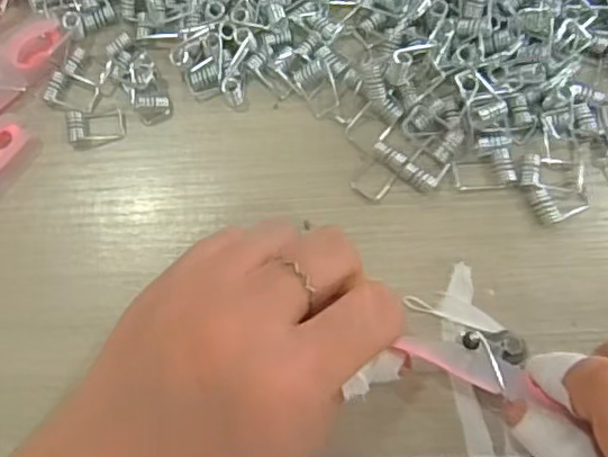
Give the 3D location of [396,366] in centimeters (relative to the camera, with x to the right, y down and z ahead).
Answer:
(3.0, 4.4, 22.4)

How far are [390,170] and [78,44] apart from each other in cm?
14.6

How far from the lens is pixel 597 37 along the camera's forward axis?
0.260 m

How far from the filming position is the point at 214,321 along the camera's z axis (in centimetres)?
19.0

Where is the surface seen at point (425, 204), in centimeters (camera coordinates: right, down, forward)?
(4.7, -1.1, 25.5)

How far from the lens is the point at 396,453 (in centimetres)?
23.7

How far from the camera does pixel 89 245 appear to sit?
0.254m

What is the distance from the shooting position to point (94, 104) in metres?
0.262

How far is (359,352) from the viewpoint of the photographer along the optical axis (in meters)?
0.191

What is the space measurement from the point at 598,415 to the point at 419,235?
0.088 metres

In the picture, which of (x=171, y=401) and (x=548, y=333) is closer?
(x=171, y=401)

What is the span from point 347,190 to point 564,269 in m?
0.086

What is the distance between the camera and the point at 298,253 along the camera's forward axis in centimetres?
20.0

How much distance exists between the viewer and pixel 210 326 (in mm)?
189

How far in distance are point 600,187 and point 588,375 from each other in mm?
93

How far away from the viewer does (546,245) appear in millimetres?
252

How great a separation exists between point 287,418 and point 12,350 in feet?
0.414

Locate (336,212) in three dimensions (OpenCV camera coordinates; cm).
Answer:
(1.2, -0.8, 25.4)

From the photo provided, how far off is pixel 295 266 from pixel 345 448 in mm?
76

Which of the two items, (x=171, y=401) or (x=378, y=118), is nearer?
(x=171, y=401)
